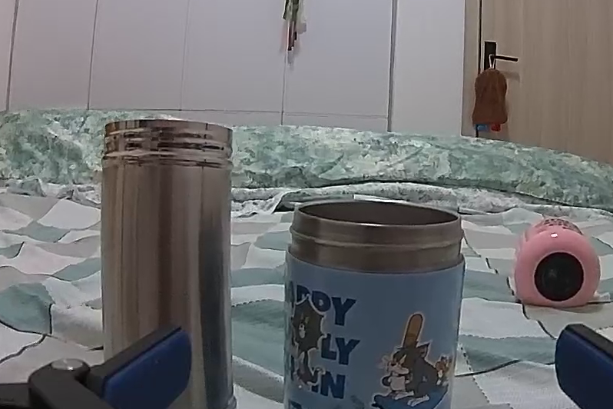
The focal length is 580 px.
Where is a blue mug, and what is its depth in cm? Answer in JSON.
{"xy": [376, 337], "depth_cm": 22.6}
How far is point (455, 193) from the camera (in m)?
1.107
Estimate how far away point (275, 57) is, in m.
2.260
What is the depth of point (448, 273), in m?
0.239
